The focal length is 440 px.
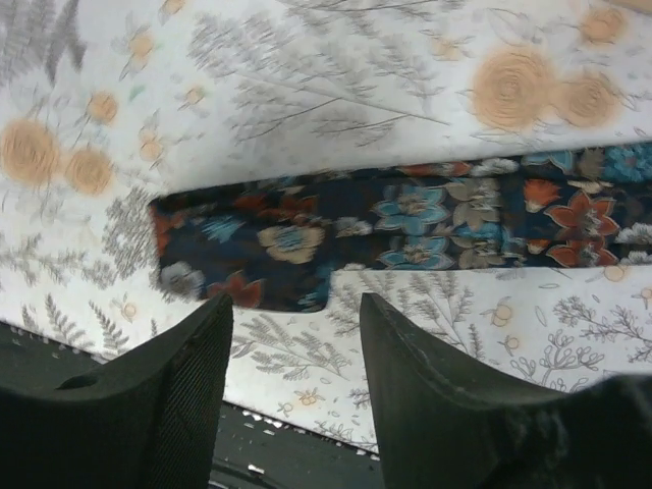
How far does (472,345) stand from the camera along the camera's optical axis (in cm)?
27.4

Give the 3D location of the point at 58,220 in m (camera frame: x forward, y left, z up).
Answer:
(0.268, 0.170, 0.015)

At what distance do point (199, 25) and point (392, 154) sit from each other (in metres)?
0.134

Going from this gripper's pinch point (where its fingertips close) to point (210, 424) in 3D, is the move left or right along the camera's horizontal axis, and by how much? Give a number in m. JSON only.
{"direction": "left", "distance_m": 0.021}

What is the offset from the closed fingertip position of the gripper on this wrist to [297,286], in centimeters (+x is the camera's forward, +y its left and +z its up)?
(5.6, 0.3, 0.0)

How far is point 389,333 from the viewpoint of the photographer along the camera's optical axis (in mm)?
106

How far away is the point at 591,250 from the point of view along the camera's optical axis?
0.256 metres

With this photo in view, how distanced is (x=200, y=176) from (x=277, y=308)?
0.344 ft

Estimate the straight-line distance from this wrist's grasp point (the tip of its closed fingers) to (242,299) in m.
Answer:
0.067

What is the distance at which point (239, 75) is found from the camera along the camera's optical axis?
0.831 ft

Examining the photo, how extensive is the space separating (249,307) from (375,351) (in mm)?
98

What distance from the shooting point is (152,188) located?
0.264 meters

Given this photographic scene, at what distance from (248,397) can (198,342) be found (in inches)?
7.90

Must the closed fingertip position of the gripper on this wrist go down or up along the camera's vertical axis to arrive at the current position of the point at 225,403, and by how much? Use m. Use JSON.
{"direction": "down", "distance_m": 0.085}

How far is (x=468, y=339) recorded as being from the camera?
0.273m

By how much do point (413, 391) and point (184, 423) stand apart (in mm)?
46

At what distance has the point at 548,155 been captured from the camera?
0.249m

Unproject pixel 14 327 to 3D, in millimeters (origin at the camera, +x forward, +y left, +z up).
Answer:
(280, 208, -56)

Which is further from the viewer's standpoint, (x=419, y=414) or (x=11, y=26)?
(x=11, y=26)

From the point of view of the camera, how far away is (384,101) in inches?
9.98

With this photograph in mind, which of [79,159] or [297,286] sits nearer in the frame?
[297,286]

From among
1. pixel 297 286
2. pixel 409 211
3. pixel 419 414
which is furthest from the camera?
pixel 409 211

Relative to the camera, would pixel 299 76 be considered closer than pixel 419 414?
No

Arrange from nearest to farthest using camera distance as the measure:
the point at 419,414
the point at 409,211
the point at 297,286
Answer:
1. the point at 419,414
2. the point at 297,286
3. the point at 409,211

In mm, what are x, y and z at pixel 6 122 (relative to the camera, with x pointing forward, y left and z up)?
(260, 198, 76)

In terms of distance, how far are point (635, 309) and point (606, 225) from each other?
2.34 inches

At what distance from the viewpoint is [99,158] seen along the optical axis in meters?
0.262
